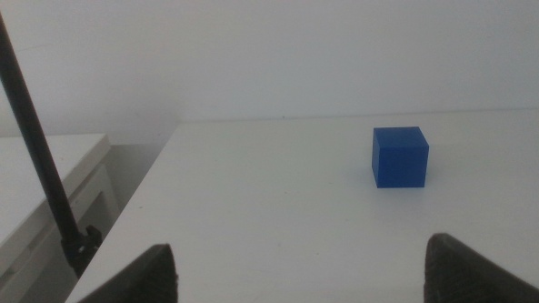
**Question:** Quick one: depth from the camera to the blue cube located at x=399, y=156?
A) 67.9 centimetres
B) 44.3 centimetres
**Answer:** B

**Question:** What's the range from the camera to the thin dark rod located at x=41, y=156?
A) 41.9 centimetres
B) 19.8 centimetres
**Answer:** A

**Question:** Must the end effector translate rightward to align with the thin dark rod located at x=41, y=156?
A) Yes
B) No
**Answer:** B

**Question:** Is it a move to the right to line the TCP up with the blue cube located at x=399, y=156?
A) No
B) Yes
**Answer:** B

